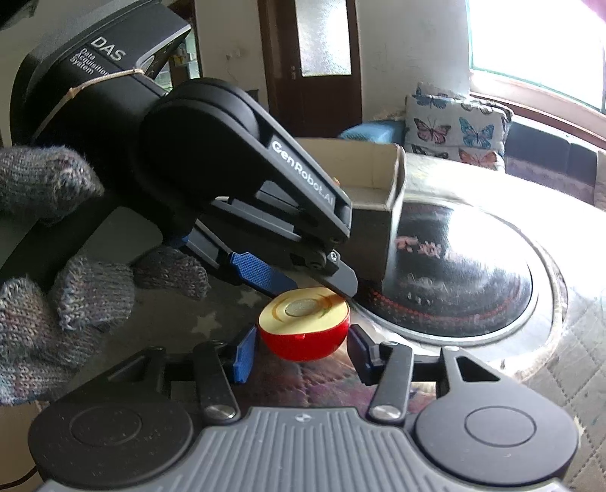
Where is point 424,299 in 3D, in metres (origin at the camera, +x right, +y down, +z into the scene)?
(0.105, 0.033, 0.218)

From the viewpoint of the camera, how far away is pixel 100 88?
60 millimetres

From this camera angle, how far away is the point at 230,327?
208 millimetres

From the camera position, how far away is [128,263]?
91 mm

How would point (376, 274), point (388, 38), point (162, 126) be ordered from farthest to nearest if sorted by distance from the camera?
point (388, 38) → point (376, 274) → point (162, 126)

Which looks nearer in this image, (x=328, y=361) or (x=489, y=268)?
(x=328, y=361)

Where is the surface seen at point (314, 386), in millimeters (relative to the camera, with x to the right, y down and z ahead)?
(10, 79, 164)

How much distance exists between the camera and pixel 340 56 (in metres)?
1.949

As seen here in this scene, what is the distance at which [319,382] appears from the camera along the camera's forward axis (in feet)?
0.544

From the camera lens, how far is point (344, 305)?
0.472ft

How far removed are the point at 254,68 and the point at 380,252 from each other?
8.408 ft

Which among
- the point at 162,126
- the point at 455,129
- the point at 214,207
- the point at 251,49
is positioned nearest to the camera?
the point at 162,126

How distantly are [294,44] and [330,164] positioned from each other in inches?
96.04

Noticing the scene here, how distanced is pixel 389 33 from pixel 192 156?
6.931 ft

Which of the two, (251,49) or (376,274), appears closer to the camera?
(376,274)

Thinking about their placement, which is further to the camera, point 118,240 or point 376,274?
point 376,274

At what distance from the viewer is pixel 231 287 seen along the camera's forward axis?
0.244 meters

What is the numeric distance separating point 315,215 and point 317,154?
0.299 meters

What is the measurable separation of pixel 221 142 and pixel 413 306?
194mm

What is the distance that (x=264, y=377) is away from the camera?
0.561ft

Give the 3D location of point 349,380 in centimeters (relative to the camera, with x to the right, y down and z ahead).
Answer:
(3.2, 7.6, 16.5)

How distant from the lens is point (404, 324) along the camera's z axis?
7.89 inches

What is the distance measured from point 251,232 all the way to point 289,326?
4.9 centimetres
